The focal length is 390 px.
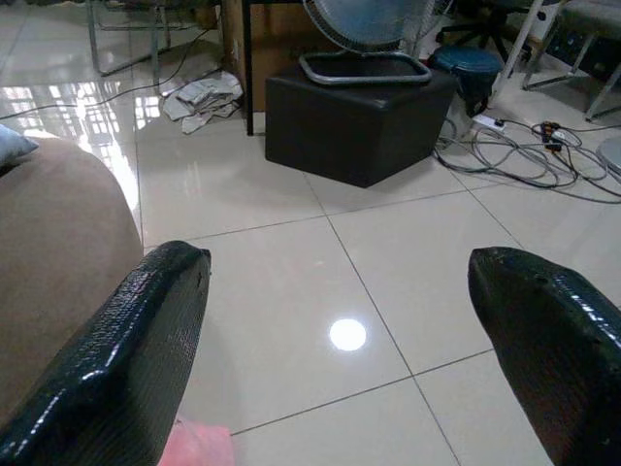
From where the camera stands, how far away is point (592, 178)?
136.1cm

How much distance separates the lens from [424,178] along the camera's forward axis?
1.306 m

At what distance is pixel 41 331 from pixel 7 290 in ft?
0.235

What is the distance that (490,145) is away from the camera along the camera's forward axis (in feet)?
4.812

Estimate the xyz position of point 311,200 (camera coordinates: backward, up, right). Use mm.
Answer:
(-1193, 89, 2)

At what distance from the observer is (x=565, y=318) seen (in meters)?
0.068

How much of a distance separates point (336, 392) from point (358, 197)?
23.79 inches

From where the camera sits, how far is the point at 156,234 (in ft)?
3.438

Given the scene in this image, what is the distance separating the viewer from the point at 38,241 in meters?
0.534

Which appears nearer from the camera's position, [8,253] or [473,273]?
[473,273]

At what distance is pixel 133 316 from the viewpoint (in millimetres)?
64

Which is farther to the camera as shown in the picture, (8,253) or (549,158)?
(549,158)

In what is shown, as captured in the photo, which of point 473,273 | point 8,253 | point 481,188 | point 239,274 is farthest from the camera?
point 481,188

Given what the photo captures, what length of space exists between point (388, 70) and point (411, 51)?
182 millimetres

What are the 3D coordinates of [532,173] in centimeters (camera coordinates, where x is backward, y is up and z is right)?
(-136.4, 19.7, 76.9)

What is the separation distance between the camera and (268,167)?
129.3cm

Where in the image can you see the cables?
(524, 155)

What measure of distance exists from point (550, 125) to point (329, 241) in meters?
1.117
